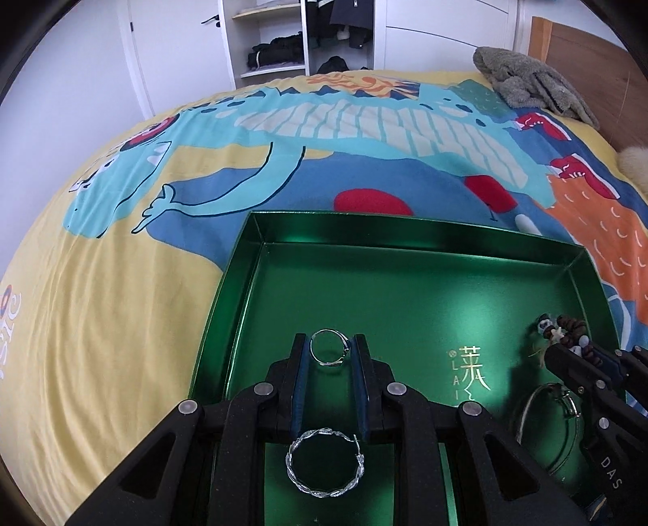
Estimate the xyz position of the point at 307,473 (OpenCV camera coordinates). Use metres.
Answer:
(-0.012, 0.102, 0.099)

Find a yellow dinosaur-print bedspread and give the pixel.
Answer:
[101,324]

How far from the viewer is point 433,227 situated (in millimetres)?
156

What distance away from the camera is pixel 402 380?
0.416 feet

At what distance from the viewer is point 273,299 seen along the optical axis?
15.8cm

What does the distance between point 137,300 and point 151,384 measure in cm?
7.3

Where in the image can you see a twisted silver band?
(325, 462)

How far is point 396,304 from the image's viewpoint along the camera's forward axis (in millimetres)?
154

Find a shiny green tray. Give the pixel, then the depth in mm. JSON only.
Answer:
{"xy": [405, 227], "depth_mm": 160}

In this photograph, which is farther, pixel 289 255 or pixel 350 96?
pixel 350 96

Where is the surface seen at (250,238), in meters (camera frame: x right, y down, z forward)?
(-0.053, -0.025, 0.159)

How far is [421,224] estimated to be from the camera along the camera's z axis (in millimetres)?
156

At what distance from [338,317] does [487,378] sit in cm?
10.3

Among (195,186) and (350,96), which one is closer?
(195,186)

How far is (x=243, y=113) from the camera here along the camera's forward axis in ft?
1.223

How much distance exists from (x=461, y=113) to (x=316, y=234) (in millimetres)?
448

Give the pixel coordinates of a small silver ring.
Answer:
[320,356]

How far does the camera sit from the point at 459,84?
519 mm

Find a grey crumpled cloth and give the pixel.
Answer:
(527, 77)

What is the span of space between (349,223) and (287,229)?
0.143 feet

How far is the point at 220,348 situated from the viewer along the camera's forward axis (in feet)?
0.407
